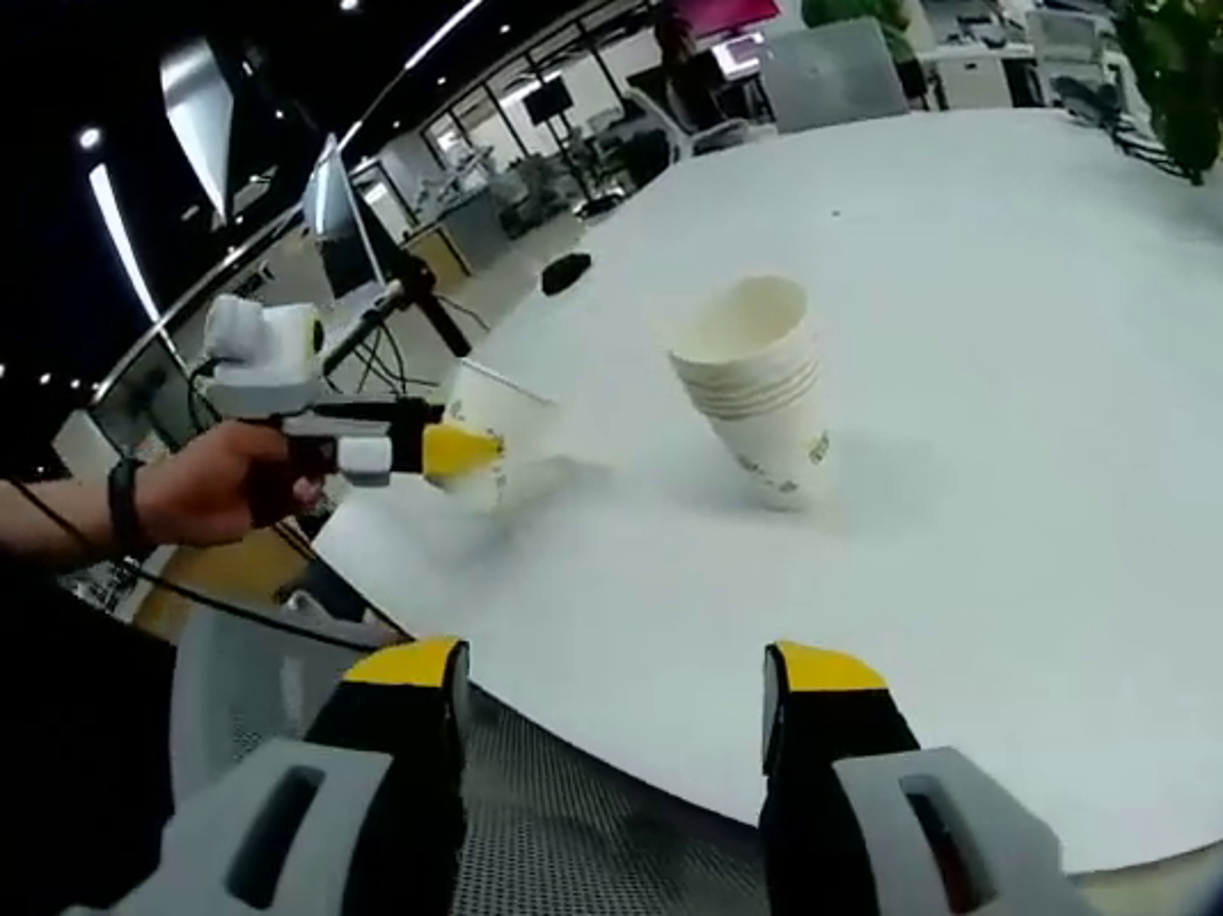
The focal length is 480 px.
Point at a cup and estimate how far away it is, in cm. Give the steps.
Position in the image: (784, 433)
Endpoints: (710, 424), (821, 369)
Span in pixels = sqrt((821 - 710)^2 + (424 - 369)^2) = 124 px
Actual span ≈ 5.9 cm
Depth = focal length * actual span / span in pixels = 480 * 5.9 / 124 = 22.8 cm
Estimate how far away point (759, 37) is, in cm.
210.1
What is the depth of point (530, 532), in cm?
34.9
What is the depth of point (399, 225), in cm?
522.3
